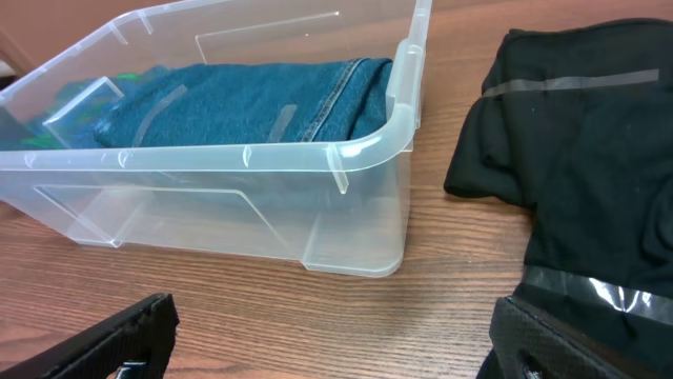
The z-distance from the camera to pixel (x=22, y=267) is 35.4cm.
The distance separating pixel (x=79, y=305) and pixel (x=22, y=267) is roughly 11.6cm.
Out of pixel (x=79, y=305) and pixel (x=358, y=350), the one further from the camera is pixel (x=79, y=305).
